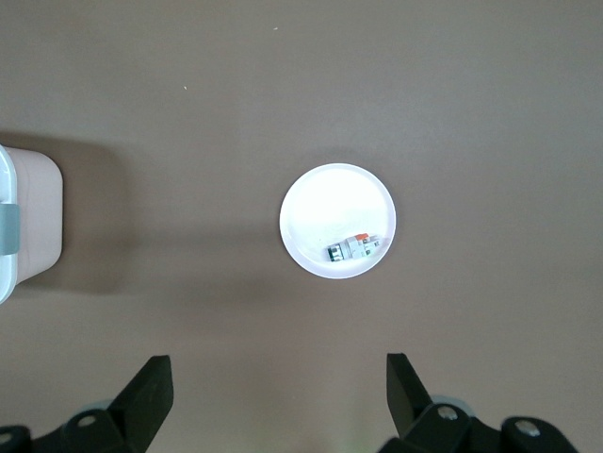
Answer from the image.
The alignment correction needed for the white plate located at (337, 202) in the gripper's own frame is 0.069 metres right and 0.051 metres up.
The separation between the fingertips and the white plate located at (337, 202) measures 0.438 metres.
